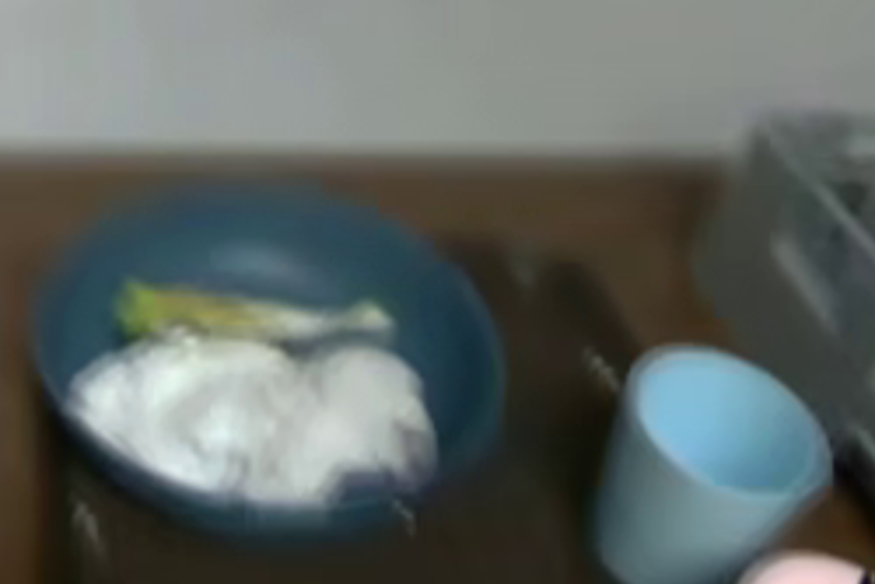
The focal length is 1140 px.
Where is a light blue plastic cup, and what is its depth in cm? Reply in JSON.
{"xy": [708, 512], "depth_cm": 42.2}
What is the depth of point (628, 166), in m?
0.749
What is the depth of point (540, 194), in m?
0.703
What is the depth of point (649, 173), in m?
0.750
